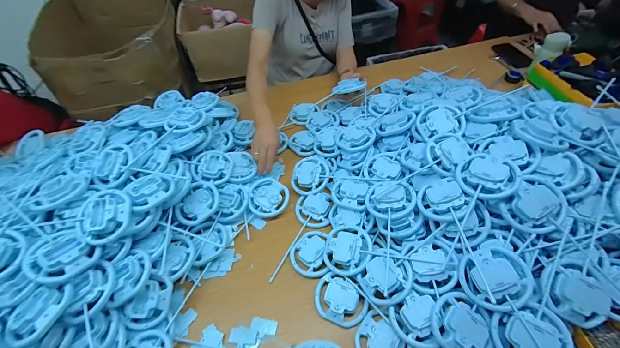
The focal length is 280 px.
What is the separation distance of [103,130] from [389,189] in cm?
78.1

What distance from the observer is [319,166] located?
28.88 inches

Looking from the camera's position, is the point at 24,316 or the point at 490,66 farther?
the point at 490,66

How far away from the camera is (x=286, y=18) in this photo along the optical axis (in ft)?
3.284

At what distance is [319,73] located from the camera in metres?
1.225

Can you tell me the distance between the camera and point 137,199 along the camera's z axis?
22.07 inches

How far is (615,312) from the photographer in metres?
0.482

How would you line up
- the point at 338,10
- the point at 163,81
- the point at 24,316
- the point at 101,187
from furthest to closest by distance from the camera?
the point at 163,81 → the point at 338,10 → the point at 101,187 → the point at 24,316

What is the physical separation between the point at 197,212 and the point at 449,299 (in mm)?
544

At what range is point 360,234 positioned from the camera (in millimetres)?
592

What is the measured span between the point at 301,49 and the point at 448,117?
2.139 ft

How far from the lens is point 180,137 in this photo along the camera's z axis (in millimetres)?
715

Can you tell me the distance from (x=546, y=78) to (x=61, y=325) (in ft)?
4.549

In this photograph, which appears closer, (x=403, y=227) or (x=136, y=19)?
(x=403, y=227)

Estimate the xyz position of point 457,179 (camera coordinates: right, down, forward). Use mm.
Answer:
(294, 11, 555)

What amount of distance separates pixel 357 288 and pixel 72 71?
4.293 feet

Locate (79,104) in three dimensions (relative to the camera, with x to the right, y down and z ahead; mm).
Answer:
(-972, -293, 1177)

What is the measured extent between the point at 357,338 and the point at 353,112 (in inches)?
24.31

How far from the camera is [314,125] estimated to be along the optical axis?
2.889 feet

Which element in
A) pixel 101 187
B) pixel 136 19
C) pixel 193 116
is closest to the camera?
pixel 101 187

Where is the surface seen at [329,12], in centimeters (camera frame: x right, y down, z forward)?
(7.4, -62.3, 107.4)

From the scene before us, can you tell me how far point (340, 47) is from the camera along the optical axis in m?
1.135
